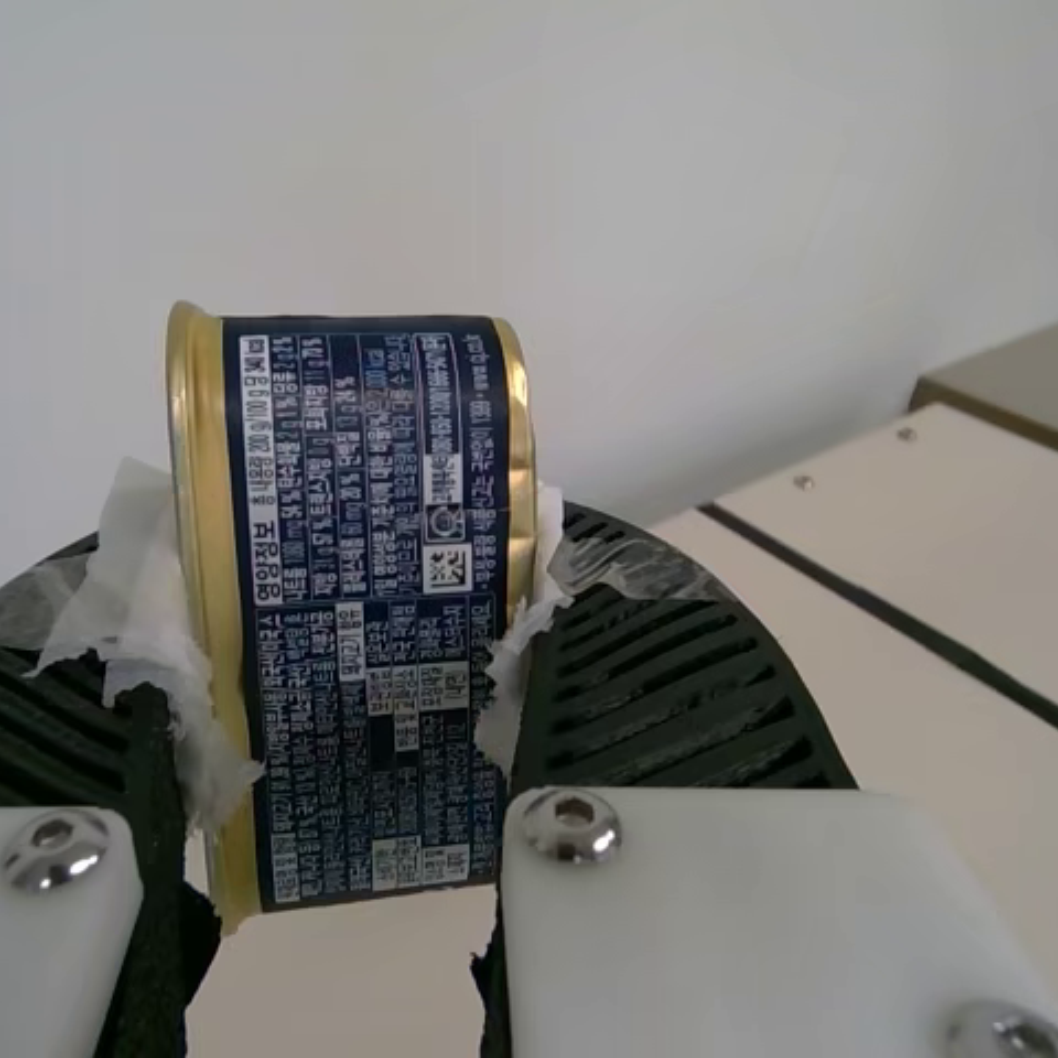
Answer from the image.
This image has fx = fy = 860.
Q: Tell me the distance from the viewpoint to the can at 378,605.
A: 10.8 centimeters
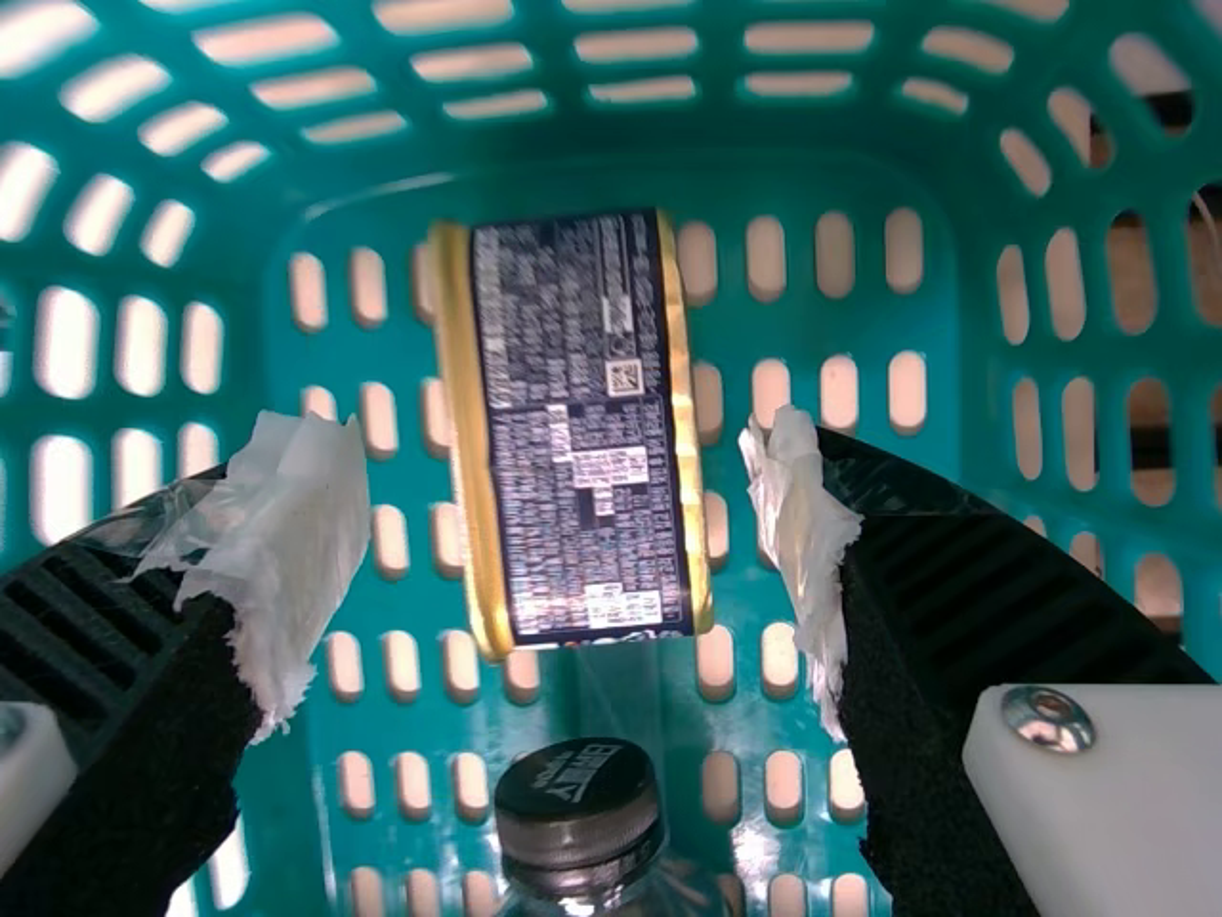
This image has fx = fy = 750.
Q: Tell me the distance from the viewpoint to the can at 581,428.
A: 15.2 centimeters
